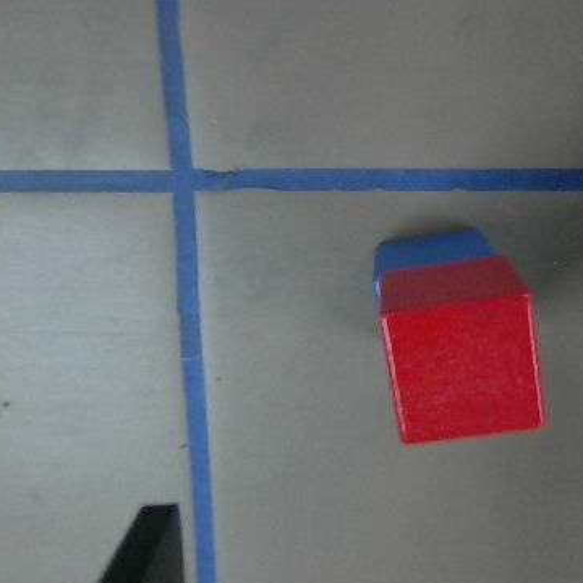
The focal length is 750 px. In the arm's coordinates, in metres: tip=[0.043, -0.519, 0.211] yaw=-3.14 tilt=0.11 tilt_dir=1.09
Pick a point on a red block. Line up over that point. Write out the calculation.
Red block: pixel (460, 342)
Where the gripper would land: (400, 370)
Gap right in the image ≈ 0.019 m
Gap up in the image ≈ 0.010 m
Image right, in the arm's axes = (cos(yaw), sin(yaw)) = (cos(-3.14), sin(-3.14)) = (-1.000, -0.002)
Image up, in the arm's axes = (-sin(yaw), cos(yaw)) = (0.002, -1.000)
Move = gap right * image right + gap up * image up = 0.019 * (-1.000, -0.002) + 0.010 * (0.002, -1.000) = (-0.019, -0.010) m
New position = tip + move = (0.043, -0.519) + (-0.019, -0.010) = (0.024, -0.529) m
Distance to move = sqrt((-0.019)^2 + (-0.010)^2) = 0.021 m
Lined up before moving (within 0.02 m)? 0.021 >= 0.02, so no
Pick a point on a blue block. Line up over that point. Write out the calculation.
Blue block: pixel (463, 245)
Where the gripper would land: (400, 370)
Gap right in the image ≈ 0.026 m
Gap up in the image ≈ 0.029 m
Image right, in the arm's axes = (cos(yaw), sin(yaw)) = (cos(-3.14), sin(-3.14)) = (-1.000, -0.002)
Image up, in the arm's axes = (-sin(yaw), cos(yaw)) = (0.002, -1.000)
Move = gap right * image right + gap up * image up = 0.026 * (-1.000, -0.002) + 0.029 * (0.002, -1.000) = (-0.026, -0.029) m
New position = tip + move = (0.043, -0.519) + (-0.026, -0.029) = (0.017, -0.548) m
Distance to move = sqrt((-0.026)^2 + (-0.029)^2) = 0.039 m
Lined up before moving (within 0.02 m)? 0.039 >= 0.02, so no
